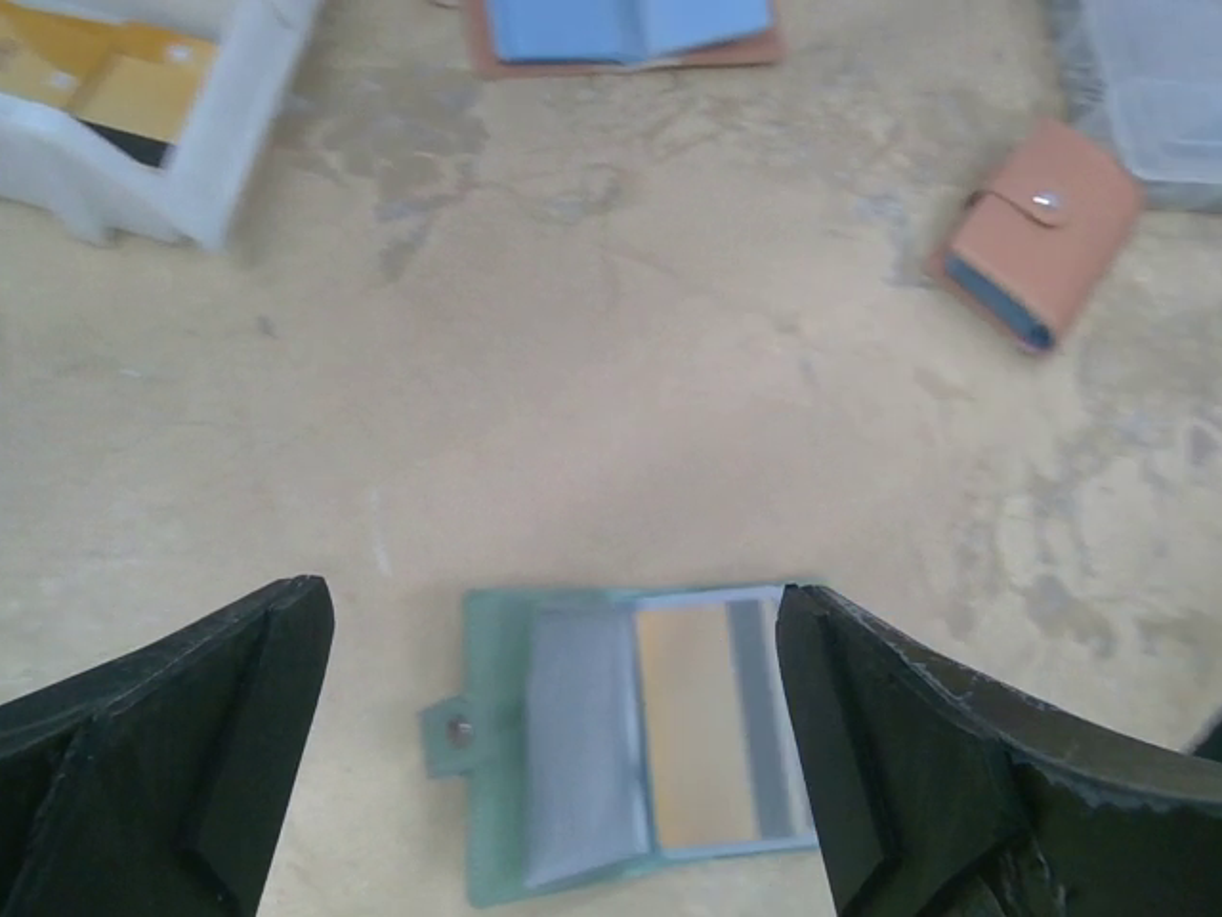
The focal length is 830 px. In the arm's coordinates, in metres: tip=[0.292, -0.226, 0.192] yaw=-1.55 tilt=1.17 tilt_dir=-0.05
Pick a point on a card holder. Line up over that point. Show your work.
Card holder: pixel (1024, 258)
Spot straight below the gripper: (498, 662)
Offset right in the picture ~ 0.237 m
Offset up in the picture ~ 0.190 m
Picture right, in the arm's axes = (cos(yaw), sin(yaw)) = (cos(-1.55), sin(-1.55)) = (0.021, -1.000)
Picture up, in the arm's axes = (-sin(yaw), cos(yaw)) = (1.000, 0.021)
Move = offset right * picture right + offset up * picture up = 0.237 * (0.021, -1.000) + 0.190 * (1.000, 0.021) = (0.195, -0.233) m
Target = tip + move = (0.292, -0.226) + (0.195, -0.233) = (0.487, -0.459) m
Length of the move = sqrt(0.195**2 + (-0.233)**2) = 0.304 m
Lined up to begin with (within 0.02 m)? 0.304 >= 0.02, so no
